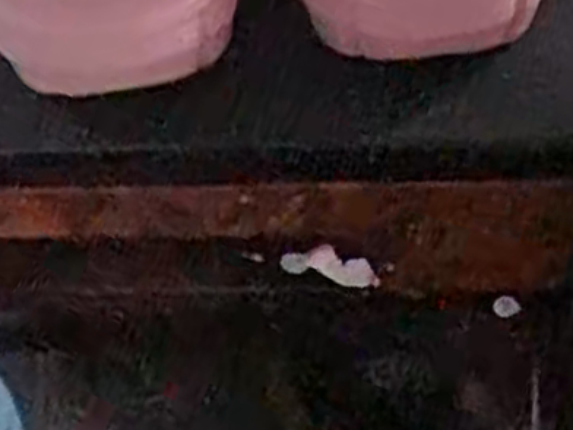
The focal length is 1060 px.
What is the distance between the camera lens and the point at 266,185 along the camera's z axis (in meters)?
0.452

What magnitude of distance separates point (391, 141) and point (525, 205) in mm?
72

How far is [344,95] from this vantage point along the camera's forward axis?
420mm

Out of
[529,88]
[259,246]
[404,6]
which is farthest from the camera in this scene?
[259,246]

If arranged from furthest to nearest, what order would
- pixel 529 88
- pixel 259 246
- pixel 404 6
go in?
pixel 259 246 > pixel 529 88 > pixel 404 6

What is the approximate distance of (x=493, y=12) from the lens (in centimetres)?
38.4

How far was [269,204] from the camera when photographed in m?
0.457

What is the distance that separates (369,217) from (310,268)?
1.55 inches

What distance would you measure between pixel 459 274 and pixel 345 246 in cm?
5.5

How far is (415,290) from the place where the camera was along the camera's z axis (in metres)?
0.489

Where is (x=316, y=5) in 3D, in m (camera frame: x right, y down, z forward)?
(0.011, -0.078, 0.388)

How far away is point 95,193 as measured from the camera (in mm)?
467

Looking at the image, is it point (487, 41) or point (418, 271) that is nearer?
point (487, 41)

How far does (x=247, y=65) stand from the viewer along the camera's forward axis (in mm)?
421

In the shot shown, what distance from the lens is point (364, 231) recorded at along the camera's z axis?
18.37 inches

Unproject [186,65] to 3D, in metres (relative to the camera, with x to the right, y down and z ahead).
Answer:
(-0.038, -0.057, 0.404)

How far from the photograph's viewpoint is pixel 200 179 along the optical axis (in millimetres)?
453

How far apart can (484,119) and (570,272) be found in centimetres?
10.2

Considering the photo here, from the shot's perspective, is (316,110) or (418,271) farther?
(418,271)

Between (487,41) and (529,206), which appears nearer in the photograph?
(487,41)

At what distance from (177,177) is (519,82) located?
0.149 m

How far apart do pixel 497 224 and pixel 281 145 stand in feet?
0.341

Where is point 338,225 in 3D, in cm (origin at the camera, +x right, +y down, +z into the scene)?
(2.3, 0.5, 46.4)
